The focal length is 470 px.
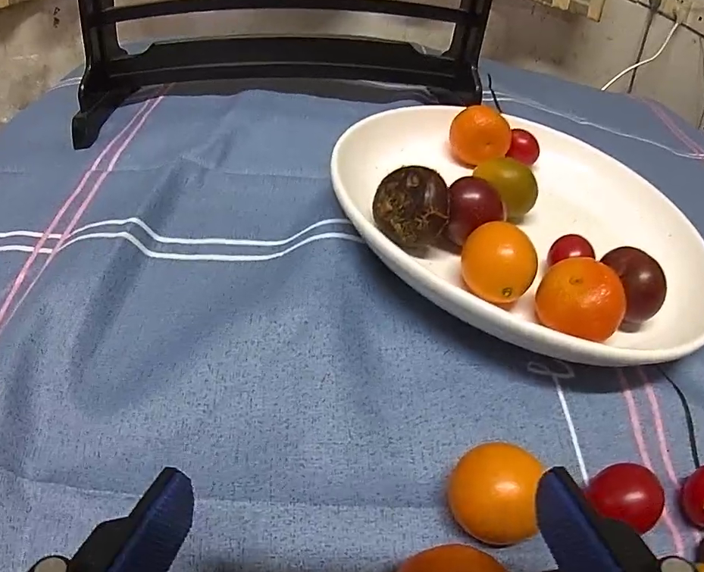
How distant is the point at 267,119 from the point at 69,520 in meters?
0.33

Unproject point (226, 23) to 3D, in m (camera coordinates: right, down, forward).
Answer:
(-0.290, -0.621, 0.935)

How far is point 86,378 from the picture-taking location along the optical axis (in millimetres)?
171

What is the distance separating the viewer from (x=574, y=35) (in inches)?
37.42

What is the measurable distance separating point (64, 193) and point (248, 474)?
24.2cm

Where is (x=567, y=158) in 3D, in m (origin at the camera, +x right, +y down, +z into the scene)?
(0.170, -0.107, 0.337)

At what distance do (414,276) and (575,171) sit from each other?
227 millimetres

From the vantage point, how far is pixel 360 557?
0.13 meters

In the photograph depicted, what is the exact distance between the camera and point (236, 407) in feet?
0.56

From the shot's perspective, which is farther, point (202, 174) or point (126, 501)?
point (202, 174)

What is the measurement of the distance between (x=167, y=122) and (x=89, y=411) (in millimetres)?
274

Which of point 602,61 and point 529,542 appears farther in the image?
point 602,61

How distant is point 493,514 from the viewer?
0.413 ft

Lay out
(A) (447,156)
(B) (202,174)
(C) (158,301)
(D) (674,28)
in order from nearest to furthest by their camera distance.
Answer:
(C) (158,301) → (B) (202,174) → (A) (447,156) → (D) (674,28)

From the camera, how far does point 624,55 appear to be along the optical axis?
958mm

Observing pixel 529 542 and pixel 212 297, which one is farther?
pixel 212 297

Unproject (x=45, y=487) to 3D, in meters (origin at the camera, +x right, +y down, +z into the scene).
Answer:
(-0.116, 0.070, 0.134)

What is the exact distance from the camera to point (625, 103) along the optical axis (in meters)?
0.59

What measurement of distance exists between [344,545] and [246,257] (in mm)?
152

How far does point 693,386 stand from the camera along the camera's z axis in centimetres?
20.1

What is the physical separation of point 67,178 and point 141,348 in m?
0.19

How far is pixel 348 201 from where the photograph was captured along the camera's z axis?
0.22 metres

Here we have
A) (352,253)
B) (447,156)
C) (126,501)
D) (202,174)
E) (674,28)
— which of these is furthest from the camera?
(674,28)
